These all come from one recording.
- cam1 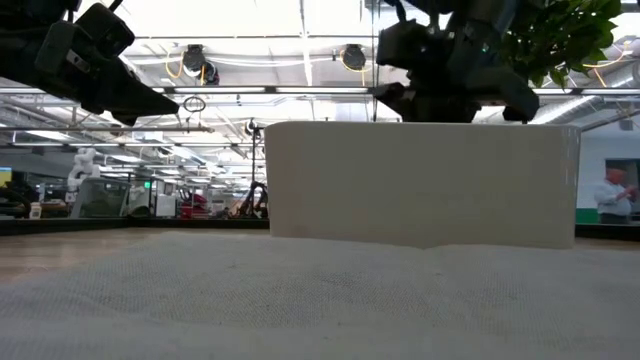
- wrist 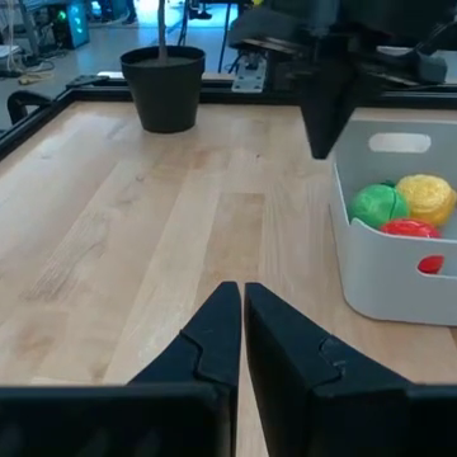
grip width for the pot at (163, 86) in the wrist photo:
0.100 m
